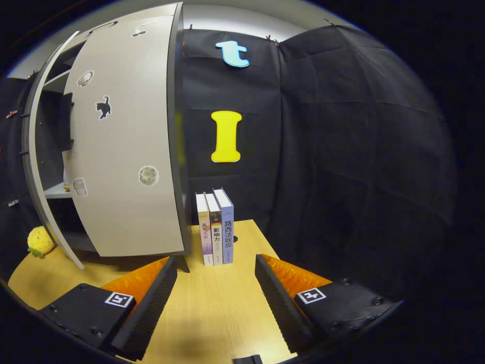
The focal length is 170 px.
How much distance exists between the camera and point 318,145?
30.05 inches

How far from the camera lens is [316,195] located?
0.807 m

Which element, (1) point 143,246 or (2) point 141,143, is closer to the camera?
(2) point 141,143

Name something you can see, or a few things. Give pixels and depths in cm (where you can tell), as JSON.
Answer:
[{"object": "table", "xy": [210, 315]}, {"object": "books", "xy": [216, 227], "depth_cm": 46.6}, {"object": "cabinet", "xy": [56, 191]}, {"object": "yellow toy", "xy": [40, 242]}]

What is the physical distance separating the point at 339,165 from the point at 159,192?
0.726 metres

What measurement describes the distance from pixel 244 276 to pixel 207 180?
55.1 cm

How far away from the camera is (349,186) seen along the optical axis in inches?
24.47

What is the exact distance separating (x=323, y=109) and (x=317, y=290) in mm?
856

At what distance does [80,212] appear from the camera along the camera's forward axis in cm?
24.1

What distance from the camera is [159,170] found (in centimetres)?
31.6

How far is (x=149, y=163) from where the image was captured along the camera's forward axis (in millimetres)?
299

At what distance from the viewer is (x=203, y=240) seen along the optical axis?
0.467 meters

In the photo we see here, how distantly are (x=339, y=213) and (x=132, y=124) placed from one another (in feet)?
2.797

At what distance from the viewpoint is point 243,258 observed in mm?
551

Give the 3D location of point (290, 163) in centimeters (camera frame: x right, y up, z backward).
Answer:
(29.2, 12.3, -95.8)

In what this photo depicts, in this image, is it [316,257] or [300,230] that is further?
[300,230]

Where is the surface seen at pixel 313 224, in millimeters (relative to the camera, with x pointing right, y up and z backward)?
(399, -254, -825)
